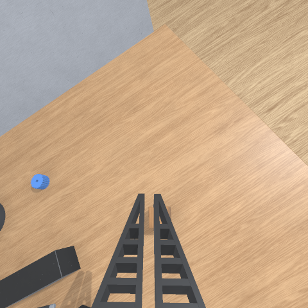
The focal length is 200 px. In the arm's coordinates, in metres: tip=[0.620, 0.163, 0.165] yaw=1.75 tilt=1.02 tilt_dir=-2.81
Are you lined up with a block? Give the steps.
Block: pixel (36, 276)
Where the gripper would land if lowered vertically: (177, 209)
Gap right in the image ~ -0.250 m
Gap up in the image ~ -0.120 m
Image right, in the arm's axes = (cos(yaw), sin(yaw)) = (cos(1.75), sin(1.75)) = (-0.178, 0.984)
Image up, in the arm's axes = (-sin(yaw), cos(yaw)) = (-0.984, -0.178)
Move = gap right * image right + gap up * image up = -0.250 * (-0.178, 0.984) + (-0.120) * (-0.984, -0.178) = (0.163, -0.225) m
New position = tip + move = (0.620, 0.163) + (0.163, -0.225) = (0.783, -0.062) m
Length of the move = sqrt(0.163**2 + (-0.225)**2) = 0.278 m
Lined up (within 0.02 m)? 0.278 >= 0.02, so no
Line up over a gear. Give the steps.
Gear: pixel (40, 181)
Where the gripper would land if lowered vertically: (177, 209)
Gap right in the image ~ -0.314 m
Gap up in the image ~ 0.058 m
Image right, in the arm's axes = (cos(yaw), sin(yaw)) = (cos(1.75), sin(1.75)) = (-0.178, 0.984)
Image up, in the arm's axes = (-sin(yaw), cos(yaw)) = (-0.984, -0.178)
Move = gap right * image right + gap up * image up = -0.314 * (-0.178, 0.984) + 0.058 * (-0.984, -0.178) = (-0.001, -0.319) m
New position = tip + move = (0.620, 0.163) + (-0.001, -0.319) = (0.619, -0.156) m
Length of the move = sqrt((-0.001)**2 + (-0.319)**2) = 0.319 m
Already lined up (within 0.02 m)? 0.319 >= 0.02, so no
